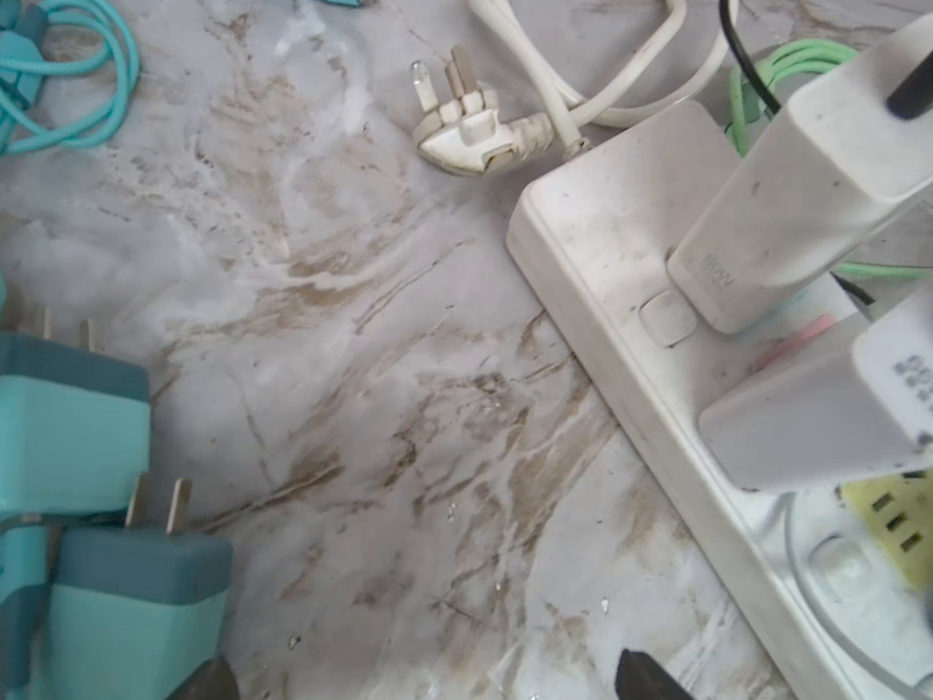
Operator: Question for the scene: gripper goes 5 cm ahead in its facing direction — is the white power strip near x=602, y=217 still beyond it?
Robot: Yes
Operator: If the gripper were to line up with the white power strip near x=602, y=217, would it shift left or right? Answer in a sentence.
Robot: From the hand's current position, the white power strip near x=602, y=217 is to the right.
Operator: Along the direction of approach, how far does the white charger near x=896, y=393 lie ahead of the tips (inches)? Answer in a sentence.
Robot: The gripper's remaining advance to be level with the white charger near x=896, y=393 is 0.8 in.
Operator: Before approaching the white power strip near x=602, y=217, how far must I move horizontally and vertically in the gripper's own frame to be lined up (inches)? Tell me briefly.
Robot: The gripper should go 2.3 in right and 2.7 in up.
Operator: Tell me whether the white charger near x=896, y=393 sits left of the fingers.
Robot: No
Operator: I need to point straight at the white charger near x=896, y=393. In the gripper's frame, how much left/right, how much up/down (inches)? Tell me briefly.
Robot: The gripper should go 3.5 in right and 1.9 in up.
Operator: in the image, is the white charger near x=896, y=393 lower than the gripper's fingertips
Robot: No.
